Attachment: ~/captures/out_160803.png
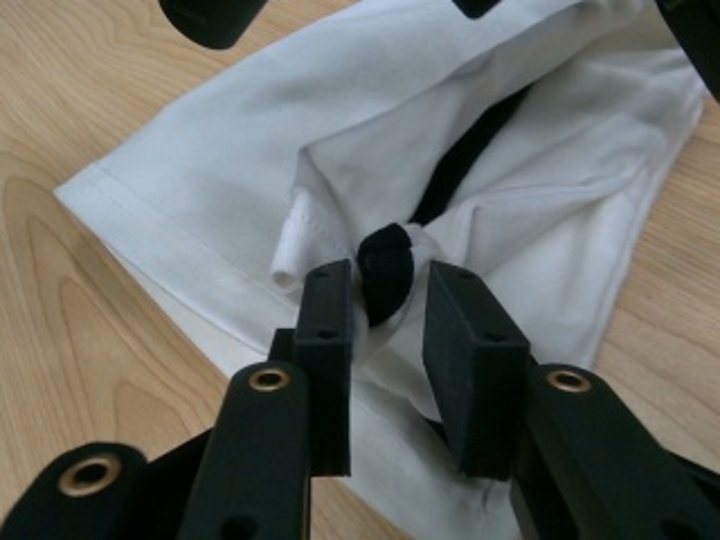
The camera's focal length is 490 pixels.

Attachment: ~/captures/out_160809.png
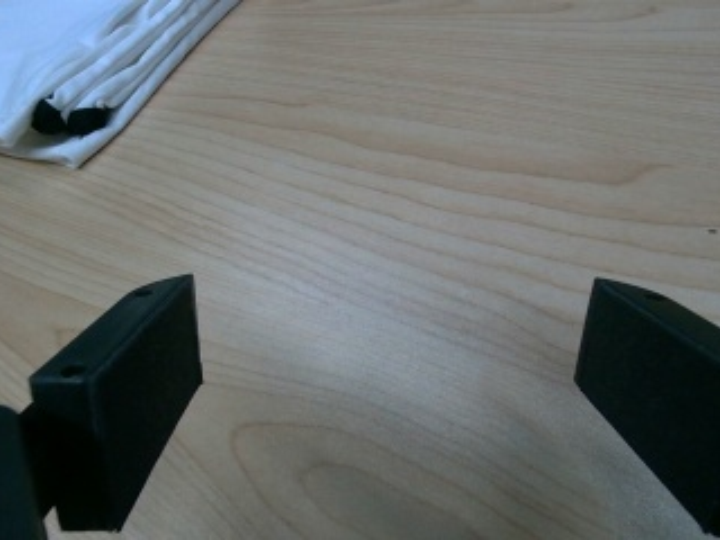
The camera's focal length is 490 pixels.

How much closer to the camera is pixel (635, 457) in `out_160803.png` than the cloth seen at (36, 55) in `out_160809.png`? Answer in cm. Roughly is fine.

19cm

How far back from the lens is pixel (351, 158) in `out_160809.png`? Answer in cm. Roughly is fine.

approx. 18cm

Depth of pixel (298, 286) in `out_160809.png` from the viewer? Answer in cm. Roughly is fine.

approx. 15cm

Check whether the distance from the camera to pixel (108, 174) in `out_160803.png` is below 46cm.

yes

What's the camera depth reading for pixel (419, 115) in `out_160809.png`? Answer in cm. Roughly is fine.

approx. 19cm

